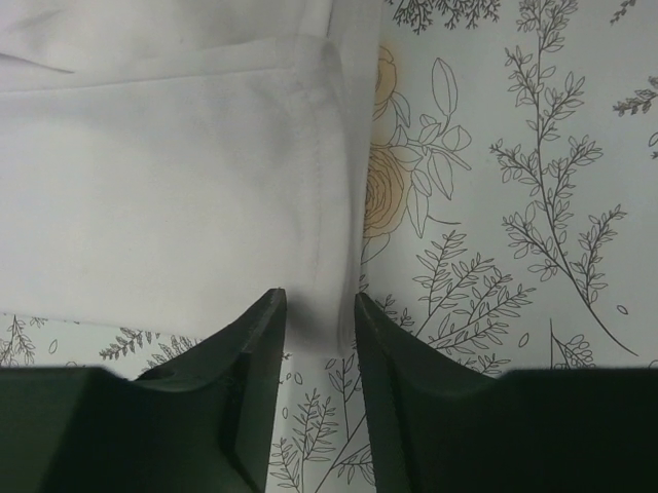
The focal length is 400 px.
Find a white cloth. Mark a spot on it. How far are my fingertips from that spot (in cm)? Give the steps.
Where the fingertips would meet: pixel (317, 298), depth ~ 14.9 cm
White cloth: pixel (175, 180), depth ~ 16.2 cm
Forward = object depth - fingertip depth = 16.2 - 14.9 = 1.3 cm
Right of the fingertips ~ -5.7 cm
Down from the fingertips ~ -4.6 cm
Straight-line distance = sqrt(forward**2 + right**2 + down**2) = sqrt(1.3**2 + (-5.7)**2 + (-4.6)**2) = 7.4 cm
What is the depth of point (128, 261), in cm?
17.4
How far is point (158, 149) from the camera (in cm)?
16.1
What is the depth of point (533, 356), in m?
0.146
